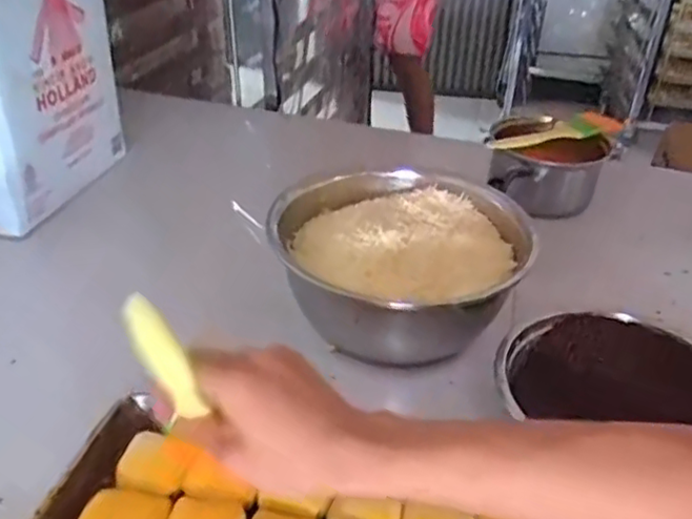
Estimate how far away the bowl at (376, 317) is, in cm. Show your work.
Edges: (267, 242), (538, 242)
True size ≈ 26.7 cm
Size in pixels = 538 - 267 = 271 px
Focal length ≈ 670 px
Distance = focal length × true size / size in pixels = 670 × 26.7 / 271 = 66.0 cm
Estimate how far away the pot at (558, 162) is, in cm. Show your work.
Edges: (486, 142), (613, 142)
True size ≈ 17.4 cm
Size in pixels = 613 - 486 = 127 px
Distance = focal length × true size / size in pixels = 670 × 17.4 / 127 = 91.8 cm
